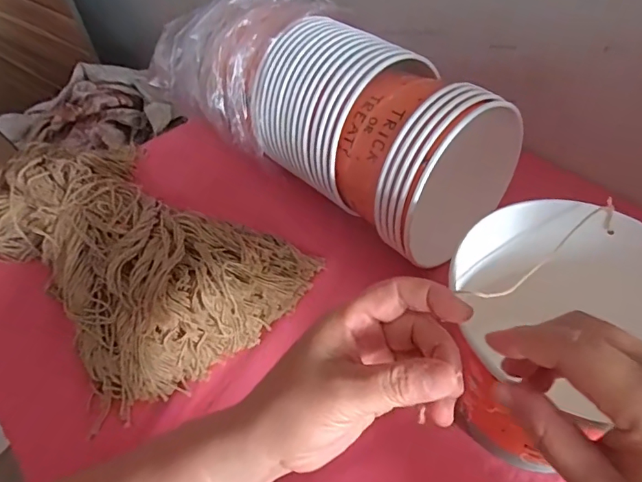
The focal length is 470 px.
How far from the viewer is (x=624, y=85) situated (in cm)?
46.3

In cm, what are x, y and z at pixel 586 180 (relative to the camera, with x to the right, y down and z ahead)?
(29.0, -6.6, 49.5)

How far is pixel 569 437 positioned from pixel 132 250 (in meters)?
0.368

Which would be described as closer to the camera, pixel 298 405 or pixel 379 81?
pixel 298 405

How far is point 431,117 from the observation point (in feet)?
1.207

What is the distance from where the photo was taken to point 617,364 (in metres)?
0.165

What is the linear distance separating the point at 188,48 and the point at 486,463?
48.8cm

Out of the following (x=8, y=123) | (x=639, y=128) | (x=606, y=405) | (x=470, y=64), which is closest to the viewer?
(x=606, y=405)

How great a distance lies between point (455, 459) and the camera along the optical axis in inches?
13.76

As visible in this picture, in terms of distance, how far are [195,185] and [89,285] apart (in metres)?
0.228

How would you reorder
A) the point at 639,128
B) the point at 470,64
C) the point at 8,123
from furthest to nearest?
the point at 8,123 → the point at 470,64 → the point at 639,128

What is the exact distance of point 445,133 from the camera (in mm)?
359

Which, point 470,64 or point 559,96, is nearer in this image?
point 559,96

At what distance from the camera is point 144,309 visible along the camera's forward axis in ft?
1.330

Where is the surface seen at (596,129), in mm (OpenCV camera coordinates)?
(295, -119, 485)

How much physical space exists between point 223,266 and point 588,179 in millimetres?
395

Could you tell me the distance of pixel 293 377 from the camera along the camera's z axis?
23.0 centimetres

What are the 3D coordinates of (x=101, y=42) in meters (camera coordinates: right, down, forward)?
(-0.575, -0.522, 1.313)

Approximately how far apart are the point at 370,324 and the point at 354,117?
225 mm

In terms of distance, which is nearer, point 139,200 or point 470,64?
point 139,200

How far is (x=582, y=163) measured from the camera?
1.631ft

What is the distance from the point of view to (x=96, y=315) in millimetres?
426

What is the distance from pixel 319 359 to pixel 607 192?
0.408 meters
